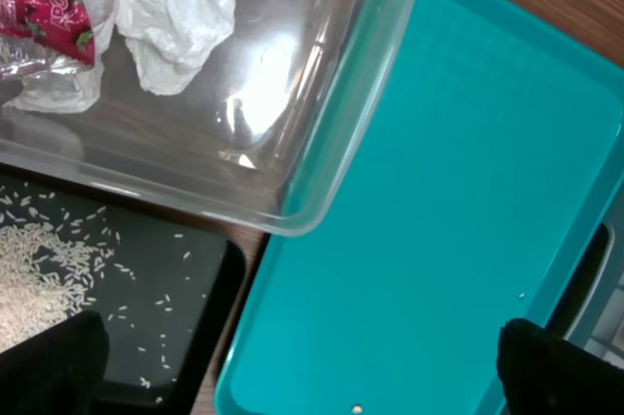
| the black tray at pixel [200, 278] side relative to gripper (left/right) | left |
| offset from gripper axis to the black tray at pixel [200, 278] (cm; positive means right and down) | (-8.1, 13.1) |
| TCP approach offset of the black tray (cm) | 18.5 |
